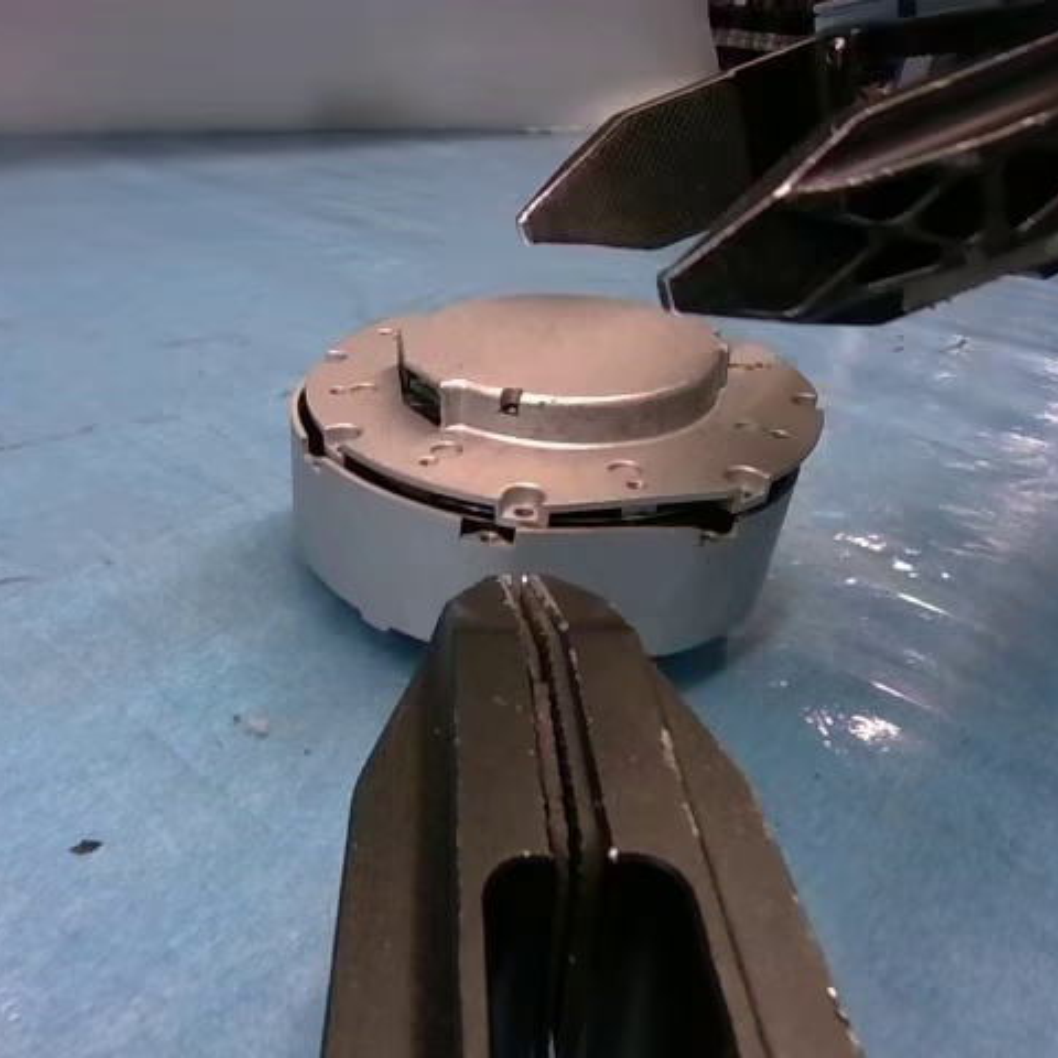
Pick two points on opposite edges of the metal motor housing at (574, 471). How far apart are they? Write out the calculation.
True span ≈ 7.9 cm
Opposite edges: (292, 451), (793, 488)
Span in the image = √((793 − 292)² + (488 − 451)²) = 502 px
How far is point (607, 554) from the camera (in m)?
0.127
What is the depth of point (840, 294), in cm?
11.1
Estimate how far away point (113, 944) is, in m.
0.099
